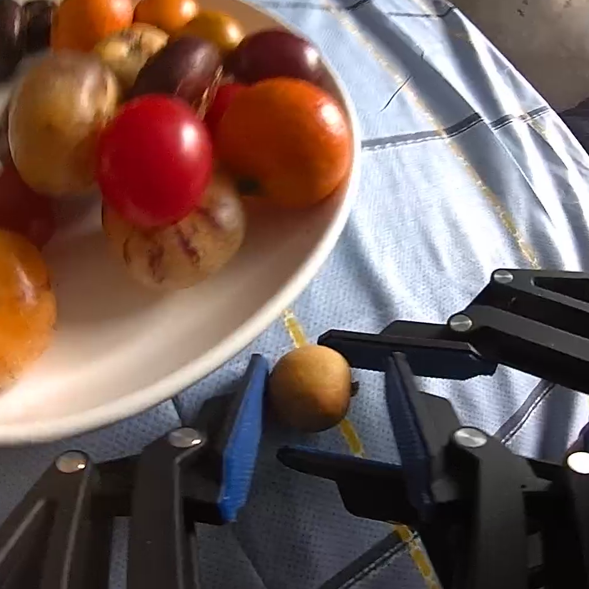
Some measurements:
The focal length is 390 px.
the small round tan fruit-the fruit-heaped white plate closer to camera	fruit-heaped white plate
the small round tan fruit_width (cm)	2.7
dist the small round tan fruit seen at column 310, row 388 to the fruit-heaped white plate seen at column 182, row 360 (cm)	4.1
